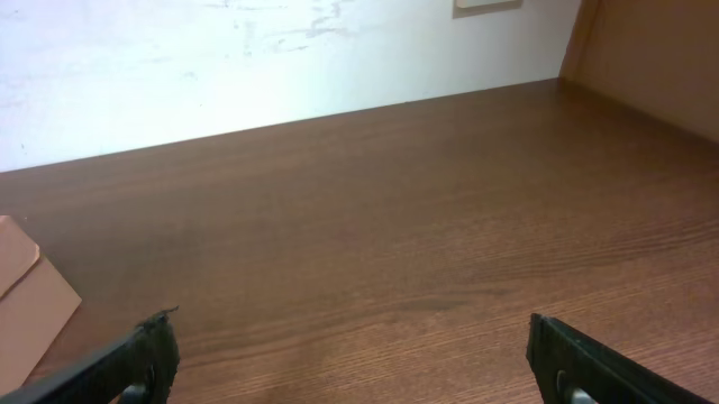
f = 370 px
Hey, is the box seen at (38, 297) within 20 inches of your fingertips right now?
Yes
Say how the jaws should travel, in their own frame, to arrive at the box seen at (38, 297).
9.8 inches to the left, 4.5 inches down, 5.9 inches forward
